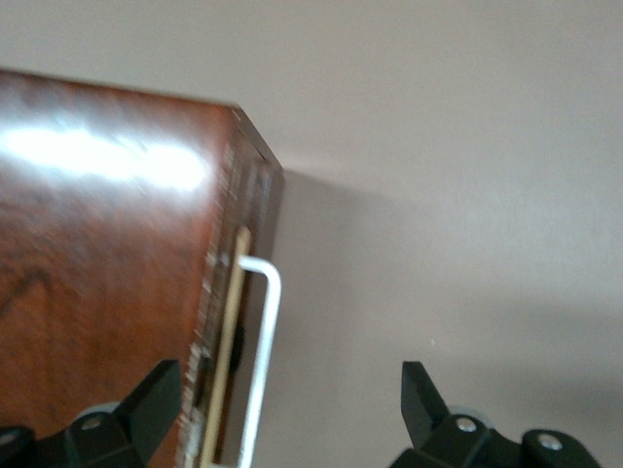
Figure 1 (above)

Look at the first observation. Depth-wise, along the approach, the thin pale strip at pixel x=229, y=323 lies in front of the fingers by 10.1 cm.
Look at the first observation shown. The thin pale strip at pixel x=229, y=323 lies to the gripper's left.
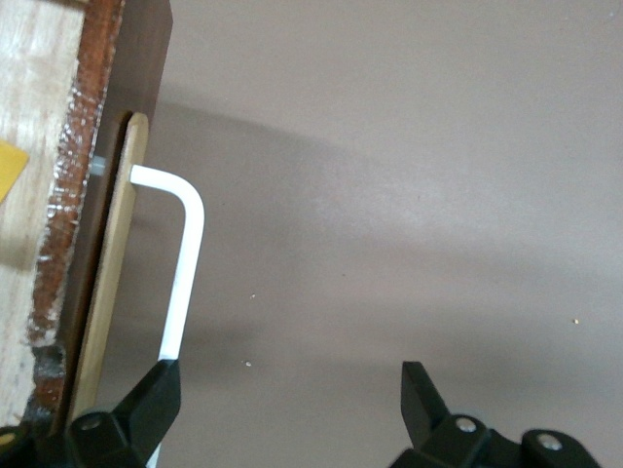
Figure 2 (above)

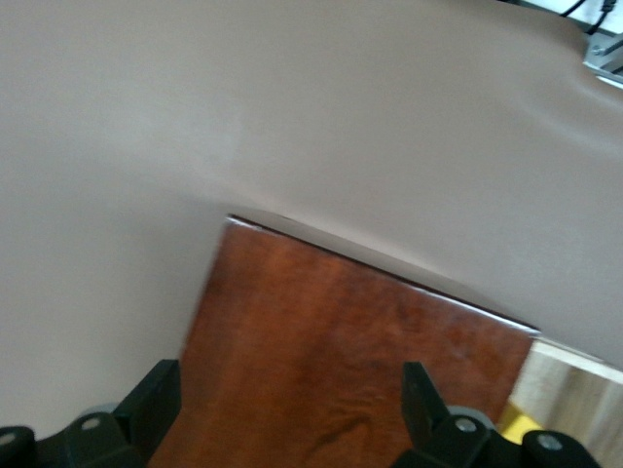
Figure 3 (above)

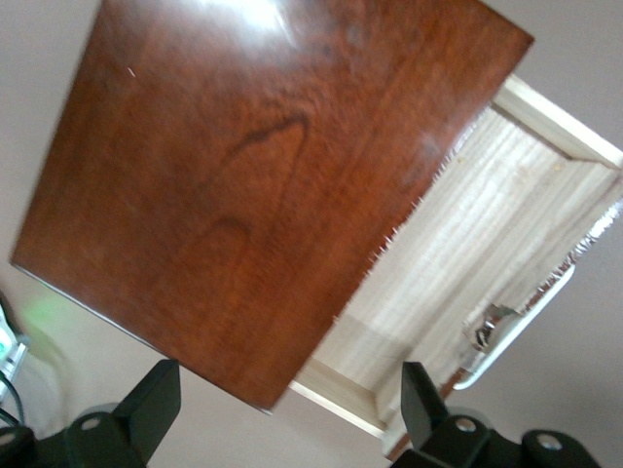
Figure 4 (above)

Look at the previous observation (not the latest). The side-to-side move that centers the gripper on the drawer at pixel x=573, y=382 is 27.3 cm to the right.
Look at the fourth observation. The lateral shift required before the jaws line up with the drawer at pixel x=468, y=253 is 15.8 cm to the right.
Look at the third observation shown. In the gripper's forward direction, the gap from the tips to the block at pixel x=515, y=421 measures 18.5 cm.
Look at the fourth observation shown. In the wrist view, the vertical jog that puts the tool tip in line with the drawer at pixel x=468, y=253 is 3.0 cm up.
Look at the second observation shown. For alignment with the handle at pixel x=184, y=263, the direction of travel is left.
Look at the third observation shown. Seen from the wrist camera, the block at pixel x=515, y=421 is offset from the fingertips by 20.3 cm to the right.
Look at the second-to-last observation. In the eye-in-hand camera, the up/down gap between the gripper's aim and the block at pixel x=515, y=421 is 13.1 cm down.
